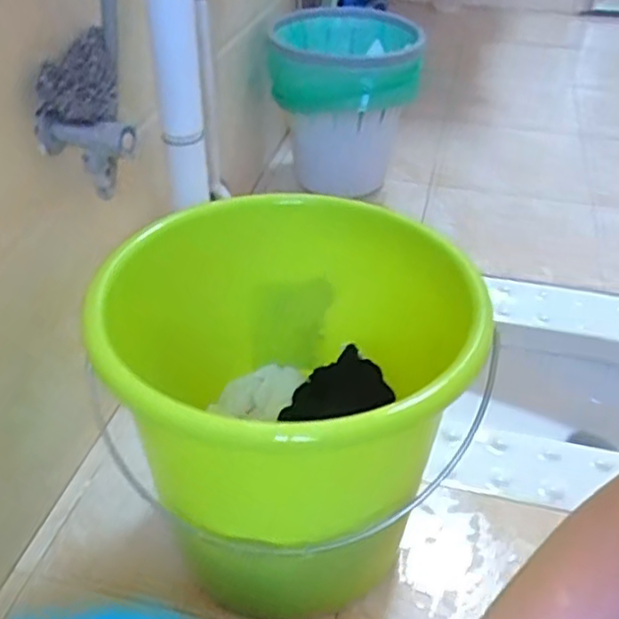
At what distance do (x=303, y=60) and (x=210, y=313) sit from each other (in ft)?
1.639

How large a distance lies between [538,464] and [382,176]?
0.686 meters

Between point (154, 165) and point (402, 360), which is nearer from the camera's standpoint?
point (402, 360)

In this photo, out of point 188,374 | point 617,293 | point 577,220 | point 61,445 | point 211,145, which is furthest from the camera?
point 577,220

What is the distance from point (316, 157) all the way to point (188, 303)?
24.18 inches

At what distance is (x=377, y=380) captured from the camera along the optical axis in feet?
2.353

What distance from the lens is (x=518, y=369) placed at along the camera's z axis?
3.301 ft

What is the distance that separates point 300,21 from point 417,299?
2.129 ft

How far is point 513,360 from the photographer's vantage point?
3.300ft

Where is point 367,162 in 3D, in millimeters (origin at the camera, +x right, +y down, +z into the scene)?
(110, -277, 1271)

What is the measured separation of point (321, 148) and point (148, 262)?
63.0cm

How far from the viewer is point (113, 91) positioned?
60.5cm

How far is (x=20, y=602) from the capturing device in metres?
0.642

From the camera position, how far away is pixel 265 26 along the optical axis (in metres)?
1.003

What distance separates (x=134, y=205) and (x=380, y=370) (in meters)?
0.342

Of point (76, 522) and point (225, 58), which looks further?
point (225, 58)

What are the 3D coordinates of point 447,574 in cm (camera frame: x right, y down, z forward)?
(13.8, 26.5, 67.3)

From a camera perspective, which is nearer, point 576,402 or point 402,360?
point 402,360

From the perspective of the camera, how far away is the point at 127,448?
545 millimetres

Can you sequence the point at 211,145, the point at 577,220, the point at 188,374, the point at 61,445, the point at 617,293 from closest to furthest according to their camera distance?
the point at 61,445, the point at 188,374, the point at 211,145, the point at 617,293, the point at 577,220

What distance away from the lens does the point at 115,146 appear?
60.0 cm

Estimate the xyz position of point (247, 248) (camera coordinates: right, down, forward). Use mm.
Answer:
(-61, -60, 666)

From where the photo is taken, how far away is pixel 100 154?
621 millimetres
